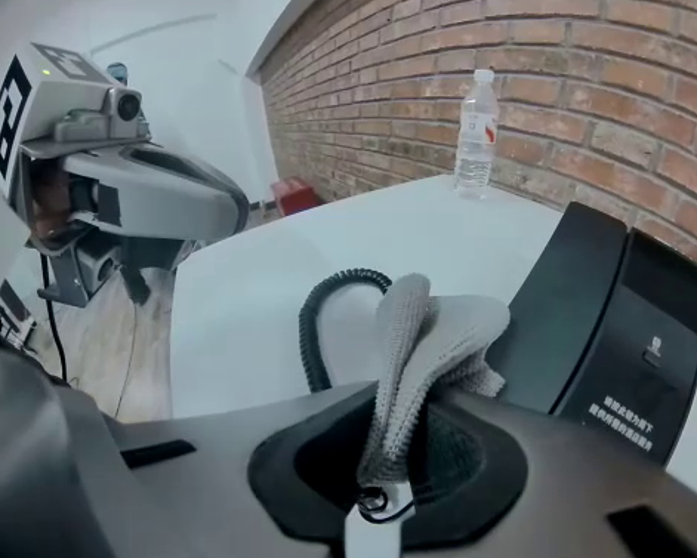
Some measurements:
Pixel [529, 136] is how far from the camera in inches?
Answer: The photo places pixel [529, 136] at a depth of 11.5 inches.
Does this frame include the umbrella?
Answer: no
